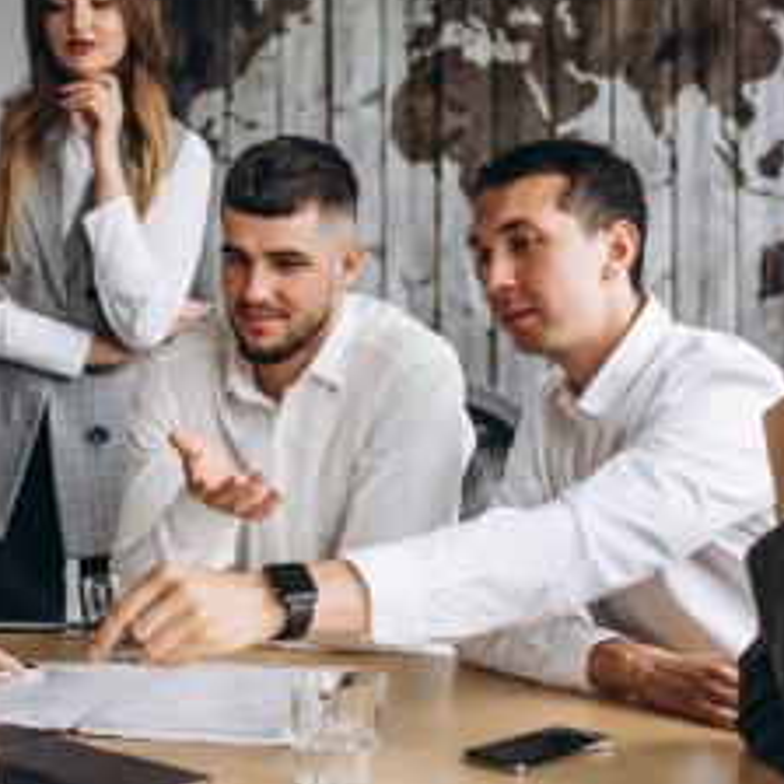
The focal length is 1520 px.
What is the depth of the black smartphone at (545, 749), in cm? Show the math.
Edges: (474, 766), (598, 732)
True size across the line of sight ≈ 11.4 cm
Apparent size = sqrt((598 - 474)^2 + (766 - 732)^2) = 129 px
Depth = focal length * true size / apparent size = 1520 * 11.4 / 129 = 134.3 cm
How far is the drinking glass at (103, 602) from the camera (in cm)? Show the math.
Edges: (92, 574), (124, 663)
True size across the line of sight ≈ 11.5 cm
Apparent size = sqrt((124 - 92)^2 + (663 - 574)^2) = 95 px
Depth = focal length * true size / apparent size = 1520 * 11.5 / 95 = 184.0 cm
